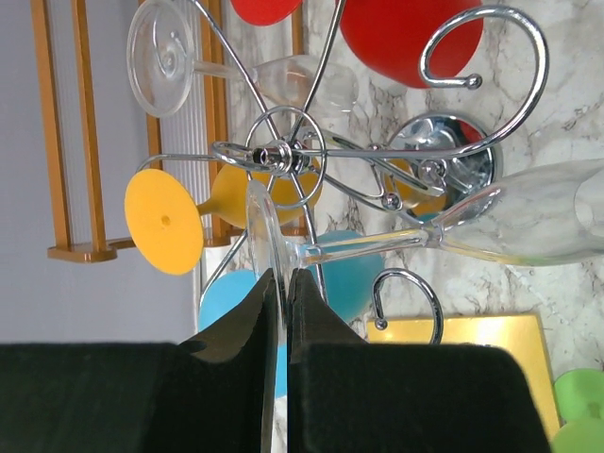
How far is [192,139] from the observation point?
59.6 cm

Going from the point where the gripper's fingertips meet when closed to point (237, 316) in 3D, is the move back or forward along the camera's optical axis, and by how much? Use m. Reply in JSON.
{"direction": "back", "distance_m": 0.055}

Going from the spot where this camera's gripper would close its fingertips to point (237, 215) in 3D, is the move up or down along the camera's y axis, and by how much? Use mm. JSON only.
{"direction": "up", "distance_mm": 31}

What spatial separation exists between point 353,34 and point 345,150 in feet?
0.361

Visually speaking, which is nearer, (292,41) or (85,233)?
(85,233)

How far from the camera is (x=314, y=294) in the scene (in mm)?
111

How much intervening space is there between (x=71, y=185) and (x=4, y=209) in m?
0.144

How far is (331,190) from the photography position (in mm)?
560

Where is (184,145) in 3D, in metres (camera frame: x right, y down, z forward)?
(-0.191, -0.135, 0.582)

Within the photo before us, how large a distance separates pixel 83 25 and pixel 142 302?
46.5 cm

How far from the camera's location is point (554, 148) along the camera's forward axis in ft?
1.304

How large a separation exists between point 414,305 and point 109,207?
1.559 feet

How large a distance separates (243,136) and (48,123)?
29.3 cm

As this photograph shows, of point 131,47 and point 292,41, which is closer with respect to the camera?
point 131,47

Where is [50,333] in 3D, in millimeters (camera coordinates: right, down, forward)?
(-388, 155, 556)

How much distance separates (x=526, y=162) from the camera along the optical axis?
1.360 feet

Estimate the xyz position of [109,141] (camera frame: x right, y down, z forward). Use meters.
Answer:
(-0.297, -0.137, 0.557)

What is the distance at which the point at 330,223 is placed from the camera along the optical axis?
567 millimetres

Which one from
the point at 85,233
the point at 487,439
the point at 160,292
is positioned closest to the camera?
the point at 487,439

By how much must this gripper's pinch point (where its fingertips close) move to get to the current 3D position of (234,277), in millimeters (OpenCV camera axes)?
(-33, 8, 60)

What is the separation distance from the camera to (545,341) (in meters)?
0.420

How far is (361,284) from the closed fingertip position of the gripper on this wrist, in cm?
16.5

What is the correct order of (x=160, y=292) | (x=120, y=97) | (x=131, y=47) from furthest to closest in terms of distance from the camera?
1. (x=160, y=292)
2. (x=120, y=97)
3. (x=131, y=47)

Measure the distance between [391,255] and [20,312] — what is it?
53.3cm

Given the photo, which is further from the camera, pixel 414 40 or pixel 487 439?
pixel 414 40

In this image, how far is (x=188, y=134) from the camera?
1.930 feet

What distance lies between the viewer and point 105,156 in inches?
21.60
